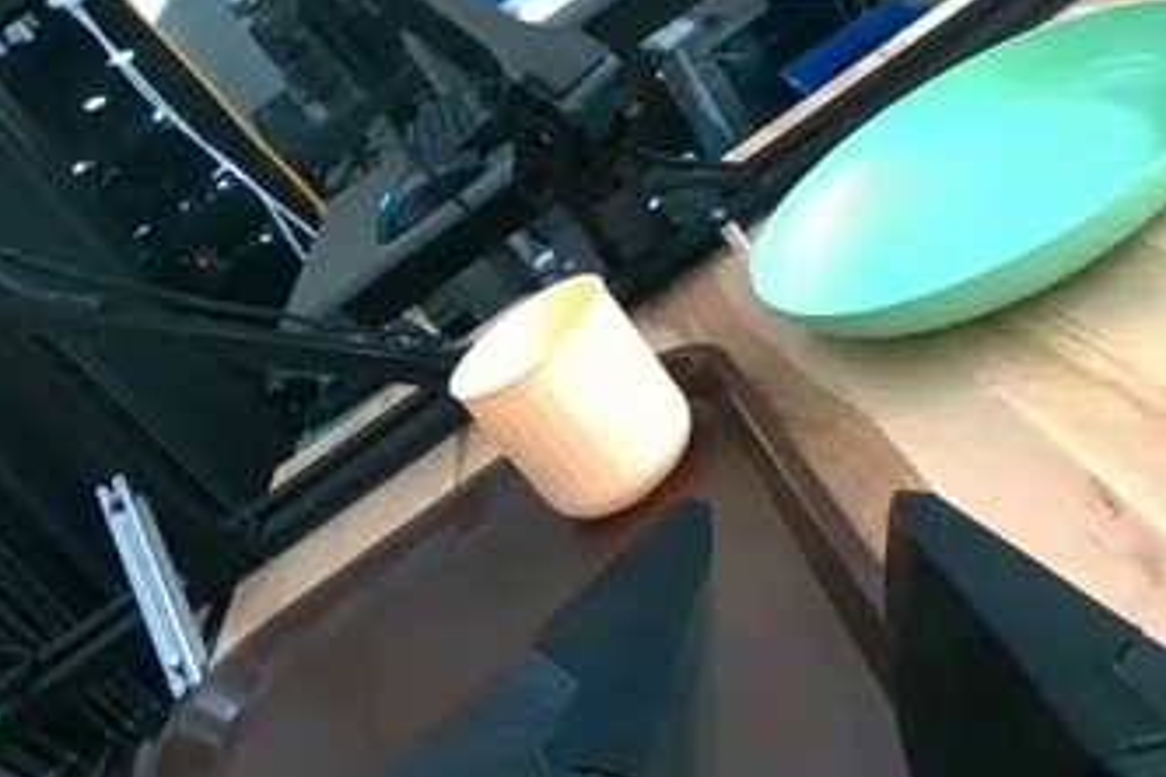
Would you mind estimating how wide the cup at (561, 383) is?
8.3 cm
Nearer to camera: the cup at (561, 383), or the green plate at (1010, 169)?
the cup
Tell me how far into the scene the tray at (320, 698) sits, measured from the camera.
56.7 cm
